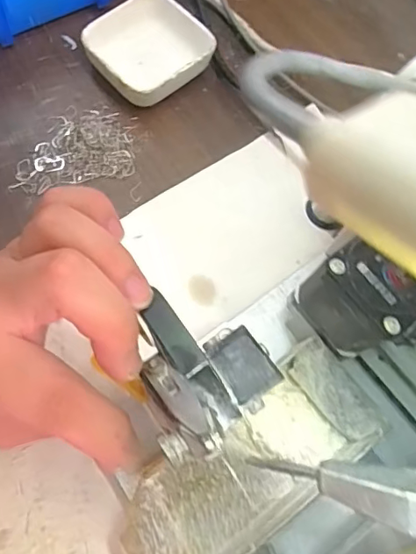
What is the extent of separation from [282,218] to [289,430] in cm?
13.4

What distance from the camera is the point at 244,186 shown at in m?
0.368

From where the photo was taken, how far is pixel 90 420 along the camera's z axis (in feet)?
0.634

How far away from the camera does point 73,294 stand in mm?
176

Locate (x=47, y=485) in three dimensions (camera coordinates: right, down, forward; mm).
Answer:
(-91, 112, 307)

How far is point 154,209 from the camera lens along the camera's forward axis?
35.3 centimetres

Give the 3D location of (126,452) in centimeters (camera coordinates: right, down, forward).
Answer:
(-3.2, 6.5, 21.2)

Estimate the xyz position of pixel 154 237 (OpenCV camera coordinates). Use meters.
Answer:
(-0.036, -0.028, 0.346)

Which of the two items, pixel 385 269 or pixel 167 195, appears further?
pixel 167 195

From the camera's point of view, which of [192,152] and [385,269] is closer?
[385,269]

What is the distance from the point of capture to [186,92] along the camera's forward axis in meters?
0.392

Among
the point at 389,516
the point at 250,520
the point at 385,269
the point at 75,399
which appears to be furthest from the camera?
the point at 250,520

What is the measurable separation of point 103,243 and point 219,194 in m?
0.184

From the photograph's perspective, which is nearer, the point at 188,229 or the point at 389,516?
the point at 389,516

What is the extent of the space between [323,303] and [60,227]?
0.136 metres

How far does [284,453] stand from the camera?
289mm

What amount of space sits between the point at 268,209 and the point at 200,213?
0.154 feet

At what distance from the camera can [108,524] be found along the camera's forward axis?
30.6 cm

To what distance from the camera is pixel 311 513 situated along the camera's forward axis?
300 mm

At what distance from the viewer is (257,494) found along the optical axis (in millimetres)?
297

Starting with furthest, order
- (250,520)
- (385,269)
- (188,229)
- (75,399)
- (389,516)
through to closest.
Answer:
1. (188,229)
2. (250,520)
3. (385,269)
4. (75,399)
5. (389,516)

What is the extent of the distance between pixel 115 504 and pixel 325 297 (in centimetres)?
16.3

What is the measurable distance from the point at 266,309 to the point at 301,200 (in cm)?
8.9
